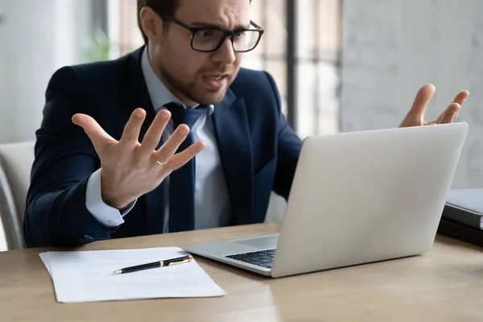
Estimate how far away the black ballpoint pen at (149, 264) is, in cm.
201.1
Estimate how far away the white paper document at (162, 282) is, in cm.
195.5
